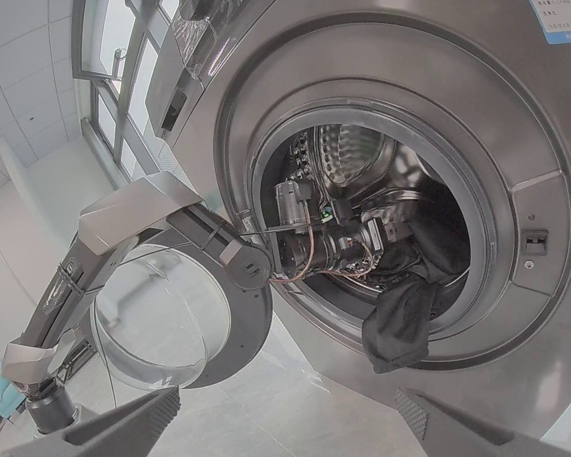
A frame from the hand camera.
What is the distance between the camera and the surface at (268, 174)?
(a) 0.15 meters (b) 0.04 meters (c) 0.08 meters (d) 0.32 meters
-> d
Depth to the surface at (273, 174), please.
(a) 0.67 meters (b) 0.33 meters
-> b
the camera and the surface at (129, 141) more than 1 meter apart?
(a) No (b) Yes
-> b
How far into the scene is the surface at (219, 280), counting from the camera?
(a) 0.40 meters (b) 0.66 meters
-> a
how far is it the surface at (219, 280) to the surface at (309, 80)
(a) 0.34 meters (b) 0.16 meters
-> a
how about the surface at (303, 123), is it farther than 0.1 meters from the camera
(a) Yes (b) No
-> a
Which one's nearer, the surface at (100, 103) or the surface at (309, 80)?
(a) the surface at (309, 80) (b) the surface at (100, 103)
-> a
